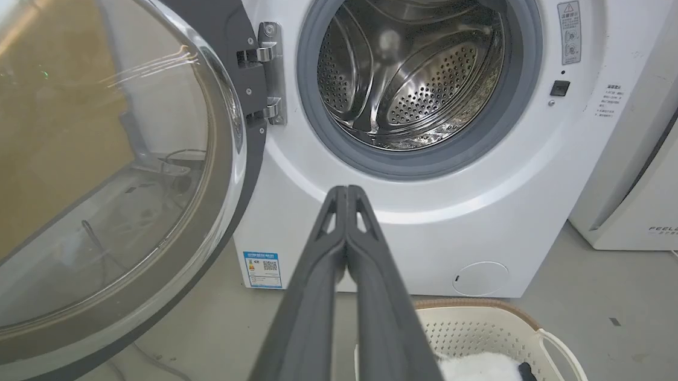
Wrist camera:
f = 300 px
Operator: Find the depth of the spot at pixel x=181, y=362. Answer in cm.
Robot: 55.8
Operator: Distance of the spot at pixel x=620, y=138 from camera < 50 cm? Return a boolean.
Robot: False
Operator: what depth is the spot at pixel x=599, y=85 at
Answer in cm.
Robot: 36.8
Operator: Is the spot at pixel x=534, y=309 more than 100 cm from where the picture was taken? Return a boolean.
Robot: False
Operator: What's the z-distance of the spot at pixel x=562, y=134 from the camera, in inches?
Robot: 16.6
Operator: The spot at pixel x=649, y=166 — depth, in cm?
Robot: 61.4
